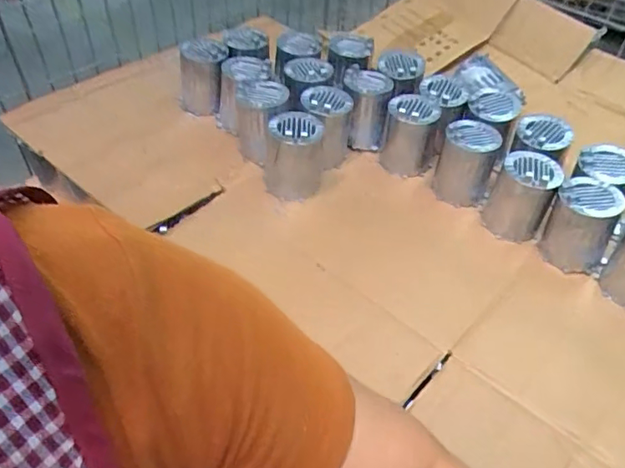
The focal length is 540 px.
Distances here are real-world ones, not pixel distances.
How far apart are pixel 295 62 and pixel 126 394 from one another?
2.947 feet

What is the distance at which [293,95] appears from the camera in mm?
922

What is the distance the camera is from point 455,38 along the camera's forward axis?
126.1cm

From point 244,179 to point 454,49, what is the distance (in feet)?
2.217

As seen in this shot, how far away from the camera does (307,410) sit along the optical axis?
262 mm

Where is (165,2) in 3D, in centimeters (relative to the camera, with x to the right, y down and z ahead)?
(-31.0, -48.9, 115.2)

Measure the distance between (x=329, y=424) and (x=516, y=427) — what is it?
46.2cm

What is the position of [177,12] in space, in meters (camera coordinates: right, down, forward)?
(-0.294, -0.481, 1.186)

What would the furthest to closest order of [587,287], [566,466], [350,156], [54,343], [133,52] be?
[133,52] > [350,156] > [587,287] > [566,466] > [54,343]

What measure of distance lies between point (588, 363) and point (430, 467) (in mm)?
460

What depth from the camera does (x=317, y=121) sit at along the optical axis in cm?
86.4

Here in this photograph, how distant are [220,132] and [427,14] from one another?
591 mm

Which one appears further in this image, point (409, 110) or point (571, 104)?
point (571, 104)

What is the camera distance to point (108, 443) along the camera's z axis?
20.2 cm

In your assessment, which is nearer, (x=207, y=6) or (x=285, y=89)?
(x=285, y=89)

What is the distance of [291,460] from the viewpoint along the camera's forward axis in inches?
10.35

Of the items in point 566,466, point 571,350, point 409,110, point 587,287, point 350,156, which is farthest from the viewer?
point 350,156

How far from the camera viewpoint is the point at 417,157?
0.941 m

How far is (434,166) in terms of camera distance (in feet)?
3.078

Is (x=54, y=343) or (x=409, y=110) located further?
(x=409, y=110)

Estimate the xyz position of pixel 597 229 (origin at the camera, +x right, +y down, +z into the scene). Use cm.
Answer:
(39.4, -0.6, 75.5)

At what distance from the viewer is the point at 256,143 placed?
90.6 centimetres

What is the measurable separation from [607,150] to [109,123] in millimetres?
847
